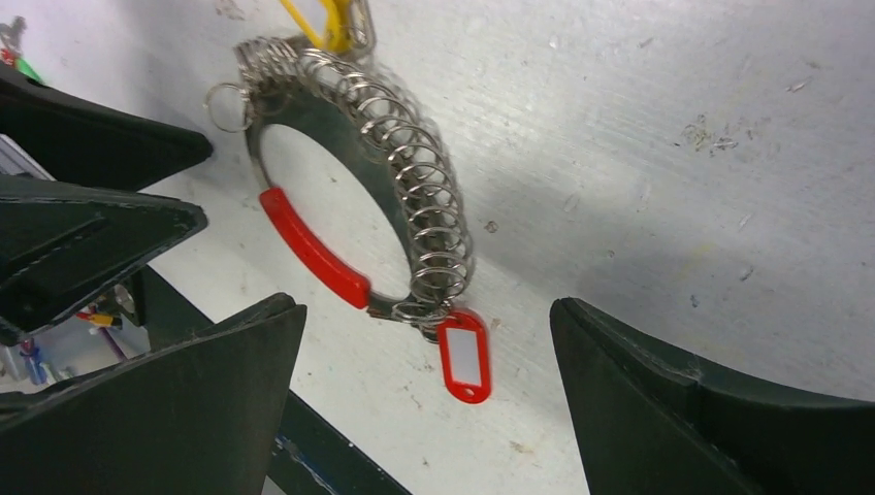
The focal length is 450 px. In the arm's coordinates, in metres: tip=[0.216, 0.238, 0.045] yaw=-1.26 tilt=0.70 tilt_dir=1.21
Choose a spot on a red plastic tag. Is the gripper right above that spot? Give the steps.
Red plastic tag: at (463, 342)
Where the gripper would land: (479, 257)
Gap right in the picture ~ -0.004 m
Gap up in the picture ~ -0.043 m
Picture right, in the arm's axes = (cos(yaw), sin(yaw)) = (cos(-1.26), sin(-1.26)) = (0.306, -0.952)
Picture up, in the arm's axes = (-sin(yaw), cos(yaw)) = (0.952, 0.306)
Move = gap right * picture right + gap up * picture up = -0.004 * (0.306, -0.952) + (-0.043) * (0.952, 0.306) = (-0.042, -0.009) m
New position = tip + move = (0.216, 0.238) + (-0.042, -0.009) = (0.174, 0.229) m
Distance to move = sqrt((-0.042)**2 + (-0.009)**2) = 0.043 m
Lined up (within 0.02 m)? 0.043 >= 0.02, so no
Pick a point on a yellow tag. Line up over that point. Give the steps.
Yellow tag: at (332, 40)
Where the gripper would land: (479, 257)
Gap right in the picture ~ -0.065 m
Gap up in the picture ~ 0.078 m
Picture right, in the arm's axes = (cos(yaw), sin(yaw)) = (cos(-1.26), sin(-1.26)) = (0.306, -0.952)
Picture up, in the arm's axes = (-sin(yaw), cos(yaw)) = (0.952, 0.306)
Move = gap right * picture right + gap up * picture up = -0.065 * (0.306, -0.952) + 0.078 * (0.952, 0.306) = (0.054, 0.086) m
New position = tip + move = (0.216, 0.238) + (0.054, 0.086) = (0.270, 0.324) m
Distance to move = sqrt(0.054**2 + 0.086**2) = 0.102 m
Lined up before the move (within 0.02 m)? 0.102 >= 0.02, so no
